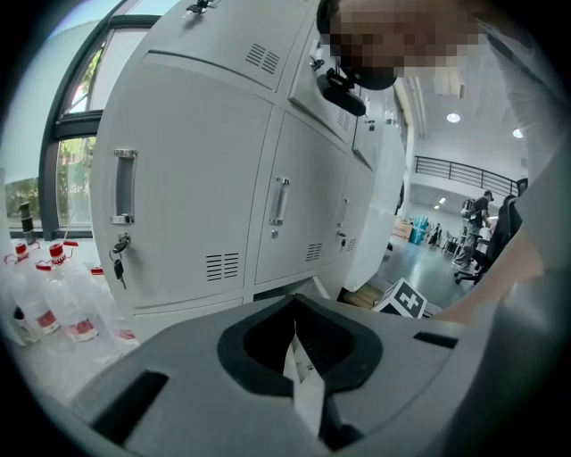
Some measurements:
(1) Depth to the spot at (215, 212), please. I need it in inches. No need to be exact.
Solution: The depth is 9 in.
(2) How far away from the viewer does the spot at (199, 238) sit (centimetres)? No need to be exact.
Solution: Roughly 21 cm from the viewpoint.
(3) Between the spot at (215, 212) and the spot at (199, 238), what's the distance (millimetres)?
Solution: The distance is about 55 mm.
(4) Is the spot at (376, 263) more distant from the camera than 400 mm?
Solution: yes
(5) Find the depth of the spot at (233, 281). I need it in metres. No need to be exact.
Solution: Approximately 0.28 m.
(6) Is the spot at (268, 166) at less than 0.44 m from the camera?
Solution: yes
